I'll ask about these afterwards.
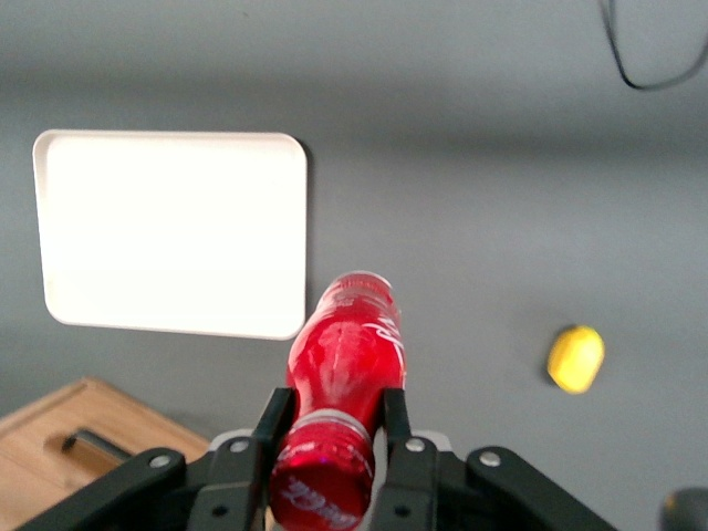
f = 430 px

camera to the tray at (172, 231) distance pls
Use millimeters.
572 millimeters.

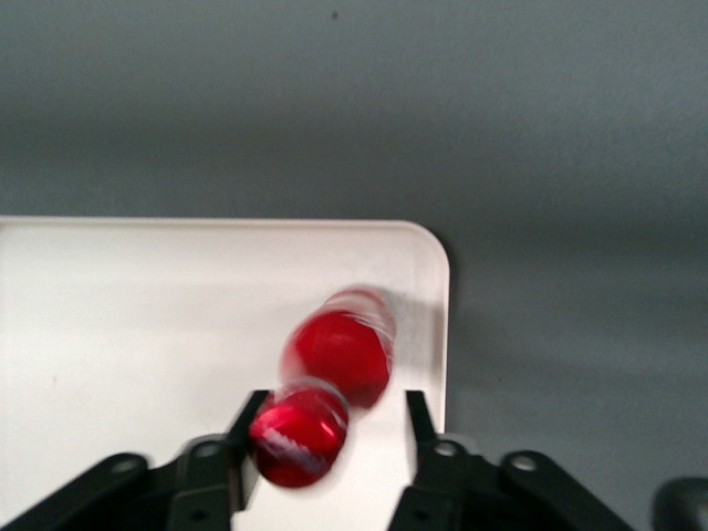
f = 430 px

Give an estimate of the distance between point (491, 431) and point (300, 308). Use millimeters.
163 millimeters.

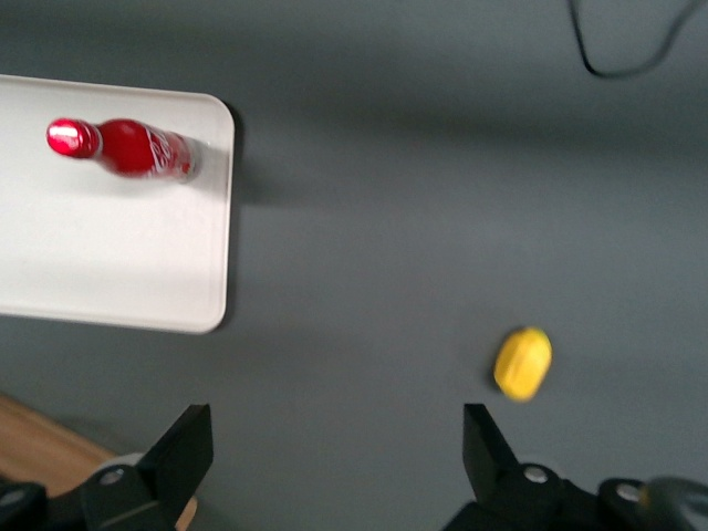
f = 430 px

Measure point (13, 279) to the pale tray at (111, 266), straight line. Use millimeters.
116 millimeters.

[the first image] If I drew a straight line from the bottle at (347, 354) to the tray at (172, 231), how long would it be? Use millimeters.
495 millimeters.

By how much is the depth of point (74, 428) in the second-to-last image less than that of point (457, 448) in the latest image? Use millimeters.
194 millimeters.

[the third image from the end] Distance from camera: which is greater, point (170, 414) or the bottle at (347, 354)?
Point (170, 414).

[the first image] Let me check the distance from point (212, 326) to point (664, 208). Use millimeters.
599 millimeters.

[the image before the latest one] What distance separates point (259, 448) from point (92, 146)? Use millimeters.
308 millimeters.

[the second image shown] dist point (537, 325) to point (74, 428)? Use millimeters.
363 millimeters.

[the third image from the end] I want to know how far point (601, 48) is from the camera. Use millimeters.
495 millimeters.

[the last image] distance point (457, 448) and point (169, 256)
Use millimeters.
419 millimeters.

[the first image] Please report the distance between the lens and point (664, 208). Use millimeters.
515 millimeters.

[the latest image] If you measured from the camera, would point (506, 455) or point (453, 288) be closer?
Point (506, 455).

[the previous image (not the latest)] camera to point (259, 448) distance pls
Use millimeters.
120 millimeters.

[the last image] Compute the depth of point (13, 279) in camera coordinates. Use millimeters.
493 millimeters.

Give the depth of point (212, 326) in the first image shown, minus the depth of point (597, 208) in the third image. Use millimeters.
97 millimeters.

